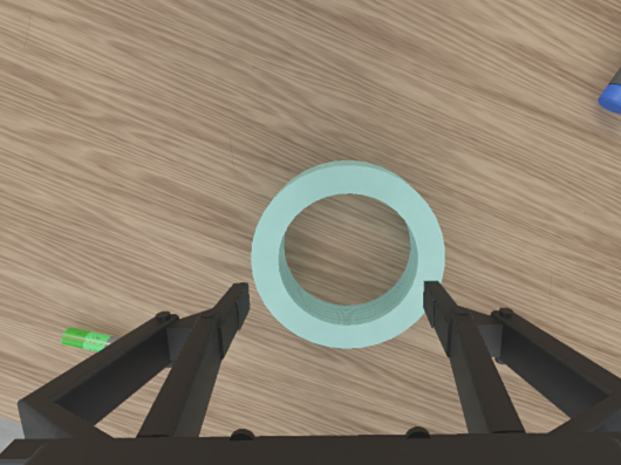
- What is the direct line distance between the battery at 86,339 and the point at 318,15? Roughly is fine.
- 23 centimeters.
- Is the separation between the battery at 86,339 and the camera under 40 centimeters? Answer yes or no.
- Yes.
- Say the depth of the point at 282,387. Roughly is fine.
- 27 centimeters.
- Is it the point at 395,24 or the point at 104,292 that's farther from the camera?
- The point at 104,292.
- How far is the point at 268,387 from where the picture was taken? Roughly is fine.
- 27 centimeters.
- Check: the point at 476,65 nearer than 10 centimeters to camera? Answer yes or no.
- No.
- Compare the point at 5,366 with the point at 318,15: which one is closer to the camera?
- The point at 318,15.
